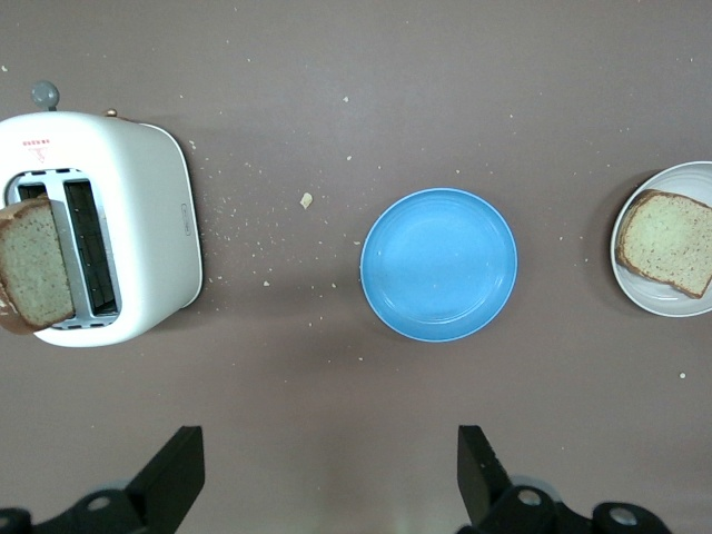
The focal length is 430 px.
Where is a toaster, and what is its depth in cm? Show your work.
Pixel: (112, 172)
Edge pixels: (81, 113), (119, 342)
Size in the image = sqrt((119 - 81)**2 + (342 - 113)**2) = 232 px
True size ~ 21.3 cm
Depth = focal length * true size / size in the image = 430 * 21.3 / 232 = 39.5 cm
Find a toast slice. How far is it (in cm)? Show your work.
Pixel: (663, 244)
Edge pixels: (654, 280), (689, 198)
Size in the image = sqrt((689 - 654)**2 + (280 - 198)**2) = 89 px
True size ~ 10.8 cm
Depth = focal length * true size / size in the image = 430 * 10.8 / 89 = 52.2 cm
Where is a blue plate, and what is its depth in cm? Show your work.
Pixel: (438, 256)
Edge pixels: (361, 264), (516, 264)
Size in the image = 516 - 361 = 155 px
True size ~ 19.9 cm
Depth = focal length * true size / size in the image = 430 * 19.9 / 155 = 55.2 cm
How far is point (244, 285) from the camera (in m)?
0.572
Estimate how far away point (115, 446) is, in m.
0.621
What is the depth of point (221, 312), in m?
0.580
